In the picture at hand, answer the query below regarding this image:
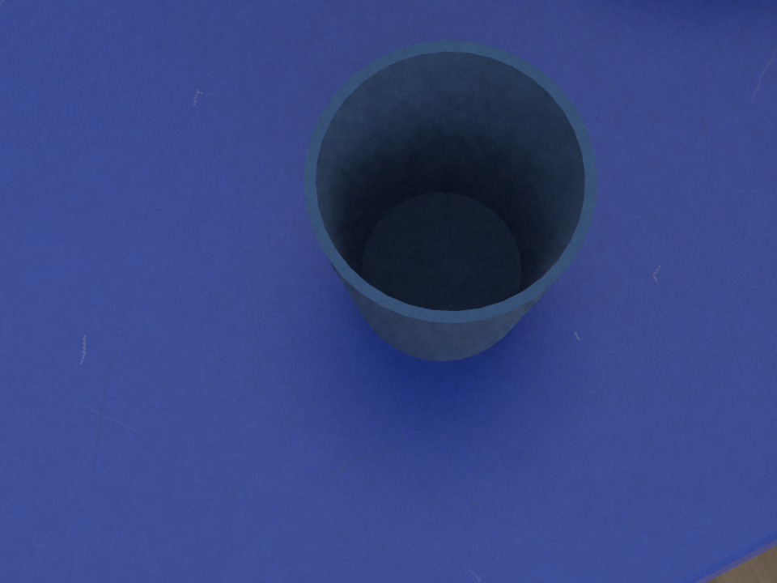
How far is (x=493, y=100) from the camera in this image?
696 mm

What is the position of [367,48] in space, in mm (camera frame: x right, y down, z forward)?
(-6, -70, 775)

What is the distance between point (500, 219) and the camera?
0.759 metres

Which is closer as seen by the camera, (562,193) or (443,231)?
(562,193)

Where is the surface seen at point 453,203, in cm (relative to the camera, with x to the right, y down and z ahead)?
(1.8, -2.5, 76.0)

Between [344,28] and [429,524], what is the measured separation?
0.479 feet

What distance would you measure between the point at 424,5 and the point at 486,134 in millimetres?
75

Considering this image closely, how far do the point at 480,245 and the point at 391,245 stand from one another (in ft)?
0.082

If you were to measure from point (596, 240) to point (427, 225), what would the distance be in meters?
0.048

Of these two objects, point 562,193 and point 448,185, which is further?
point 448,185

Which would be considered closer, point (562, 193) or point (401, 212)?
point (562, 193)

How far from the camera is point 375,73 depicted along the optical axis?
67.2 cm

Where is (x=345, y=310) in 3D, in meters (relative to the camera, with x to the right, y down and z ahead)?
(-0.012, 0.005, 0.757)

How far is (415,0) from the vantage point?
778 millimetres

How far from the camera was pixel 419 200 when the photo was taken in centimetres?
76.0

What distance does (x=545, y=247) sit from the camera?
718 millimetres

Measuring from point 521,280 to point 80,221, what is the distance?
0.414ft

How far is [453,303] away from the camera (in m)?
0.753

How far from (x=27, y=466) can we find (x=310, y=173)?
0.138 m

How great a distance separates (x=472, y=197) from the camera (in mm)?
760

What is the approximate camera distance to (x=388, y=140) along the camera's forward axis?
0.715 metres
